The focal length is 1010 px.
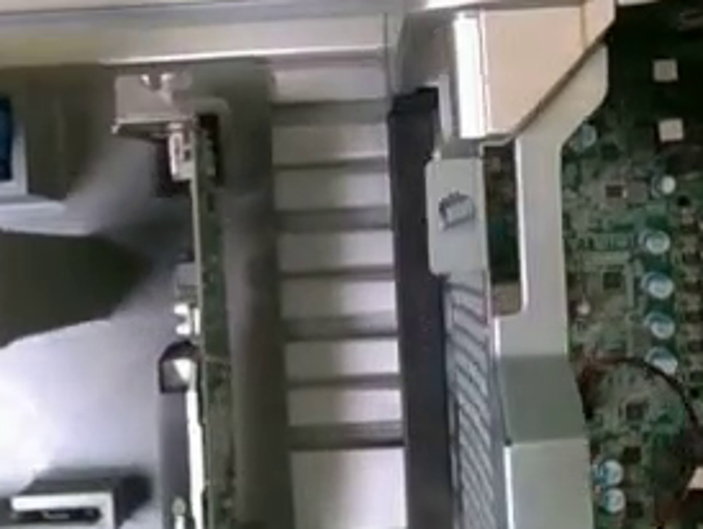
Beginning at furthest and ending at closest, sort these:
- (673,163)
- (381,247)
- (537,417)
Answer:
1. (381,247)
2. (673,163)
3. (537,417)

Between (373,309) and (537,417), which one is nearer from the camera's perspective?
(537,417)

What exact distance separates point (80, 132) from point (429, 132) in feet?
0.43

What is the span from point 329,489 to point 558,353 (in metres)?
0.18

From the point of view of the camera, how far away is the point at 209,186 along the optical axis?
30.7 centimetres

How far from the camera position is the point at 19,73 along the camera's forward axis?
0.38 m

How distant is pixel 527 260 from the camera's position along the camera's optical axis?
0.720 ft

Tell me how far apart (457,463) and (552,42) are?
169mm

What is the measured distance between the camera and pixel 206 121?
302 millimetres

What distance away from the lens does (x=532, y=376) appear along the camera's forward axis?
0.705 ft

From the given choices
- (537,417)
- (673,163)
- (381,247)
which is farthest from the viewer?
(381,247)

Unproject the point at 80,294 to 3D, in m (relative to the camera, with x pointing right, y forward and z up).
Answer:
(-0.091, 0.337, -0.010)

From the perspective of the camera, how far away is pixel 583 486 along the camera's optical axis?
0.20 metres

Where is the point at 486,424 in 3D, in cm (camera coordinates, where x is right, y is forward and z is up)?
(3.0, 23.1, -3.6)

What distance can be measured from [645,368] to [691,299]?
0.095 feet

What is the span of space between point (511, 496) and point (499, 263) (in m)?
0.05

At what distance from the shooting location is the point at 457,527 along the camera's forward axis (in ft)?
1.11

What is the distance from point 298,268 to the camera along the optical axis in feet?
1.24

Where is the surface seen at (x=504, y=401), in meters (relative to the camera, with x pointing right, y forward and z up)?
(0.031, 0.211, -0.028)

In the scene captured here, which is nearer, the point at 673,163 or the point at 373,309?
the point at 673,163

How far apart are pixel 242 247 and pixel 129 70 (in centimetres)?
7.9

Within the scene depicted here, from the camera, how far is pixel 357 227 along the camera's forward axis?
376mm

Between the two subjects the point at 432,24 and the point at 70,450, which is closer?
the point at 432,24
